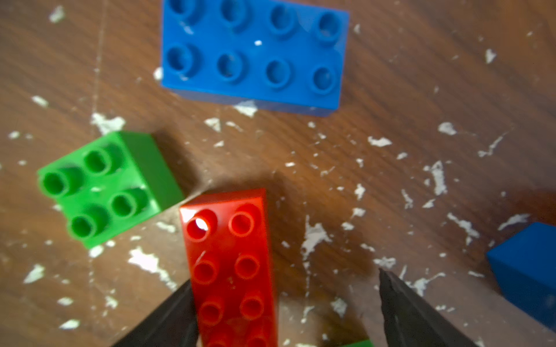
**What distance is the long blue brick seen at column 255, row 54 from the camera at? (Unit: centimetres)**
6.7

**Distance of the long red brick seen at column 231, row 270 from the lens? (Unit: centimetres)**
7.4

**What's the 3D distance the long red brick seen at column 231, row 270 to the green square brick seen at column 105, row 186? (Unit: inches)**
2.1

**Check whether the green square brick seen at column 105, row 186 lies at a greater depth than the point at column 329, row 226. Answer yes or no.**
No.

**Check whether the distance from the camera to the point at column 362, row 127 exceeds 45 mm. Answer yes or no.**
Yes.

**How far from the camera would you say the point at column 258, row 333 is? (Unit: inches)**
2.8

